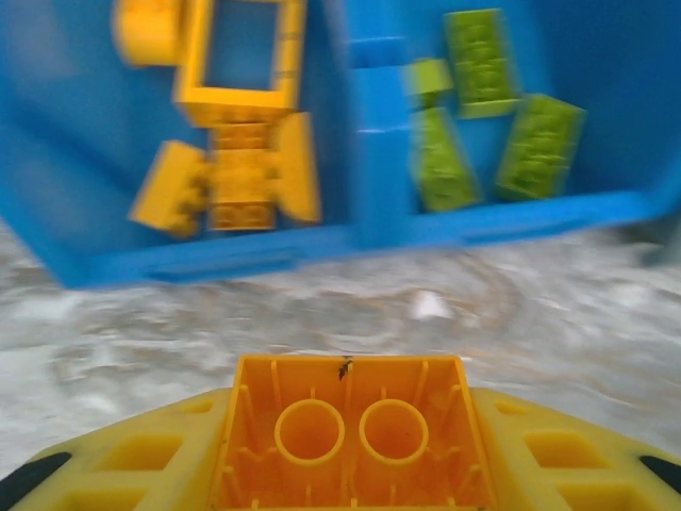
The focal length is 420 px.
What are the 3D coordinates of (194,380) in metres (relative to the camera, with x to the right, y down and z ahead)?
(-0.088, 0.073, 0.243)

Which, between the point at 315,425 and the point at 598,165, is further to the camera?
the point at 598,165

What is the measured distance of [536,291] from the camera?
261 millimetres

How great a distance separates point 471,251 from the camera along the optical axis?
263mm

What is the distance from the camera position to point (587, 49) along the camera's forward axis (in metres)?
0.244

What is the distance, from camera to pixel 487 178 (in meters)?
0.265

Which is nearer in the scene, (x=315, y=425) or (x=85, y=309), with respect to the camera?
(x=315, y=425)

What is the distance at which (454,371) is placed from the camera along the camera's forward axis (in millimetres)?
79

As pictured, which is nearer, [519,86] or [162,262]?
[162,262]

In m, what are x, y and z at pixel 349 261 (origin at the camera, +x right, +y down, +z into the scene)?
(0.002, 0.003, 0.258)

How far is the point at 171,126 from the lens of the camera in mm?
261

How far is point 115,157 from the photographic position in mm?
236

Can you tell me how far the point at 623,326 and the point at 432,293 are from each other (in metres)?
0.123

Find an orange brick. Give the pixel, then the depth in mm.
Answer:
(351,431), 76 mm

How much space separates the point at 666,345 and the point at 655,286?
37 mm

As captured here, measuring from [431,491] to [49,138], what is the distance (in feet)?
0.651

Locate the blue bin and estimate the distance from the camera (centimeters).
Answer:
(351, 229), 20.0 centimeters

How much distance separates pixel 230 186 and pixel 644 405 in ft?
0.925

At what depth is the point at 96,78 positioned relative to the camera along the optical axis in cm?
22.2
